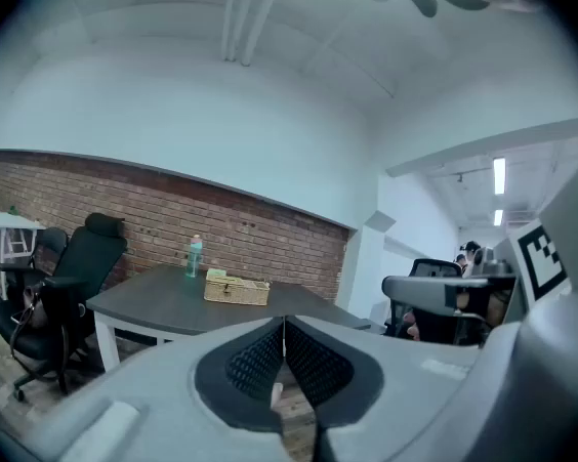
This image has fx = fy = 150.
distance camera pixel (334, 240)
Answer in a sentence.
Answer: Pixel (334, 240) is at a depth of 1631mm.
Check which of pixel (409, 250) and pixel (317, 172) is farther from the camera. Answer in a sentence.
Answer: Between pixel (317, 172) and pixel (409, 250), the one that lies farther from the camera is pixel (409, 250).
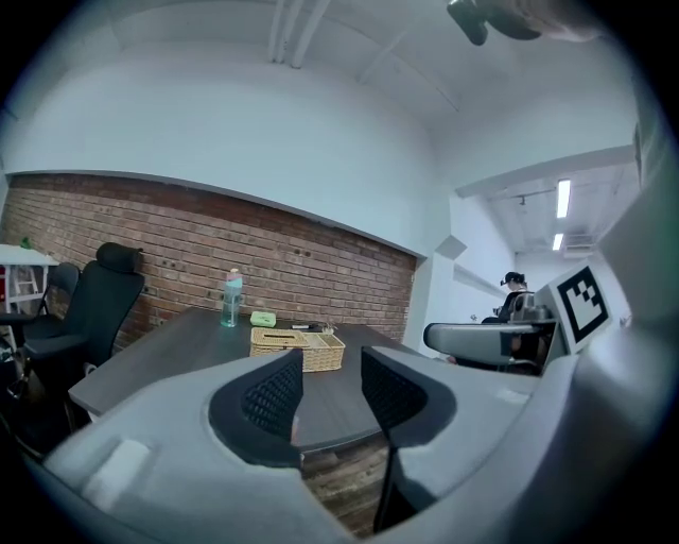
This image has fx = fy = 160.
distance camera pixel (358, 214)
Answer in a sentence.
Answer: Pixel (358, 214) is at a depth of 1055mm.
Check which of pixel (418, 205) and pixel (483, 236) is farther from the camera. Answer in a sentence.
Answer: Between pixel (483, 236) and pixel (418, 205), the one that lies farther from the camera is pixel (483, 236).
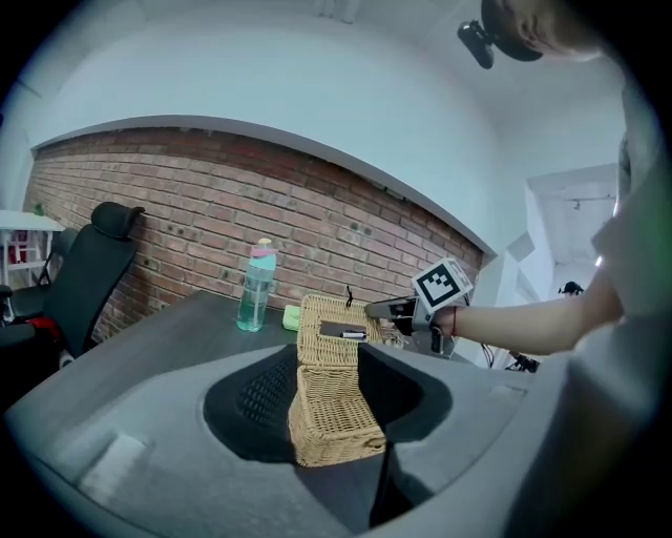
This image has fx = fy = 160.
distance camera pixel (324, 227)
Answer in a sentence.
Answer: Pixel (324, 227) is at a depth of 675mm.
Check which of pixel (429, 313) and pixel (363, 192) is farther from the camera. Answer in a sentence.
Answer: Between pixel (363, 192) and pixel (429, 313), the one that lies farther from the camera is pixel (363, 192).
